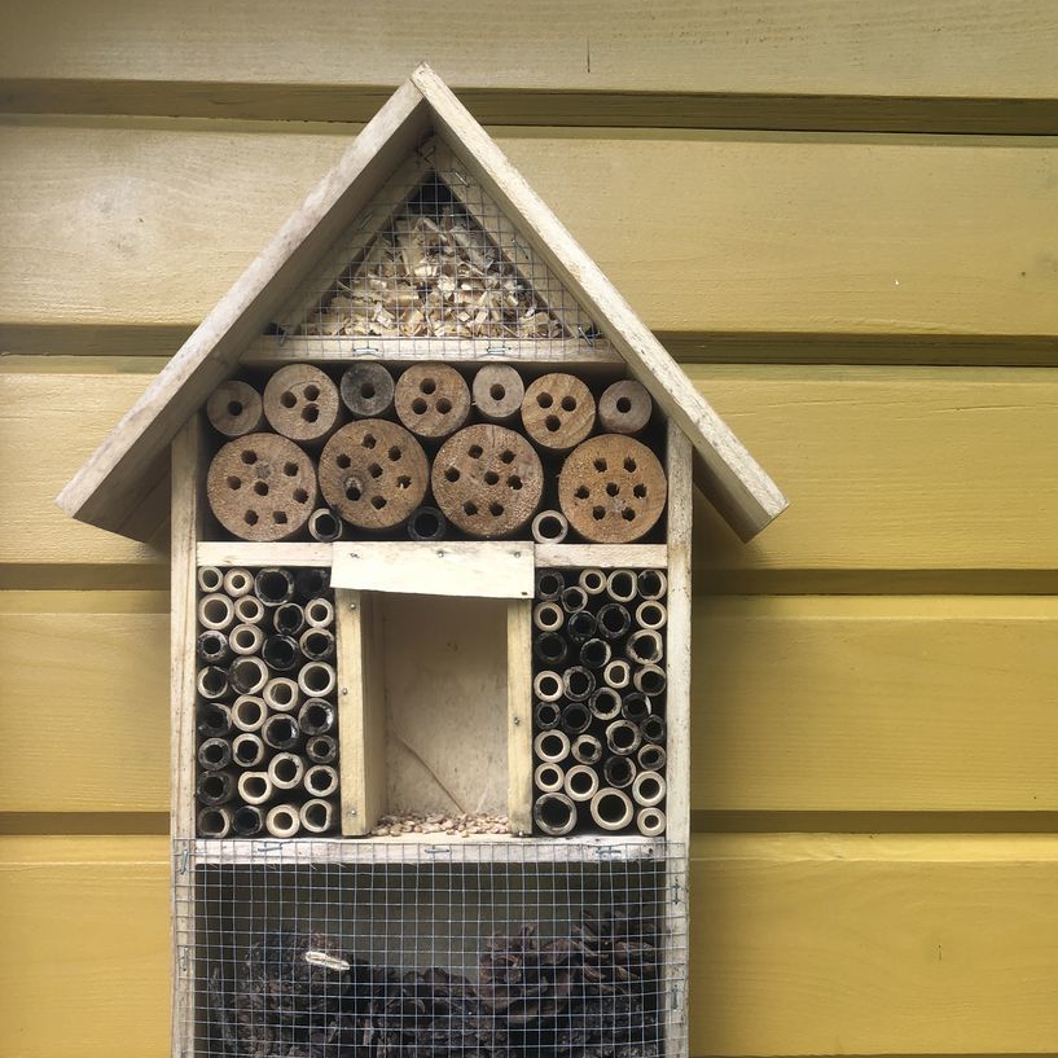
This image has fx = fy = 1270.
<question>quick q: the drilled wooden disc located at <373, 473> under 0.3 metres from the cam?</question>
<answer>no</answer>
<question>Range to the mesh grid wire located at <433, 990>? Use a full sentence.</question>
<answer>From the lens, the mesh grid wire located at <433, 990> is about 0.573 metres away.</answer>
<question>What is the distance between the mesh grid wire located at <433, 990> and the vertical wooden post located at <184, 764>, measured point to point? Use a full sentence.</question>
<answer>The vector from the mesh grid wire located at <433, 990> to the vertical wooden post located at <184, 764> has a length of 0.148 metres.</answer>
